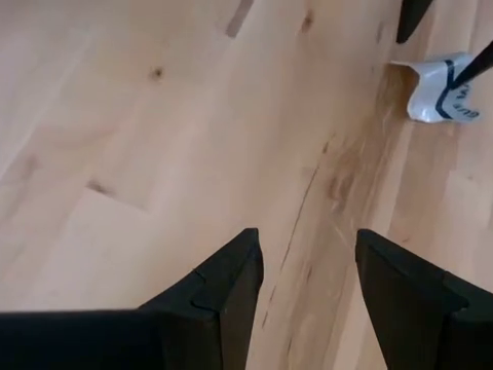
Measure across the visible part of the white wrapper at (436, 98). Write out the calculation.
Real span ≈ 5.8 cm
Endpoints: (431, 59), (440, 121)
Apparent span = √((440 − 431)² + (121 − 59)²) = 63 px
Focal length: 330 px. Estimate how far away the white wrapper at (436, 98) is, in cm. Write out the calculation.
Distance = focal length × real span / apparent span = 330 × 5.8 / 63 = 30.4 cm
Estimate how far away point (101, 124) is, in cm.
22.6
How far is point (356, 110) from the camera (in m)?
0.29
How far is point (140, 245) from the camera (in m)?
0.22
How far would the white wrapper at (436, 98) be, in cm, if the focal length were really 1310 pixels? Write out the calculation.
Distance = focal length × real span / apparent span = 1310 × 5.8 / 63 = 120.6 cm
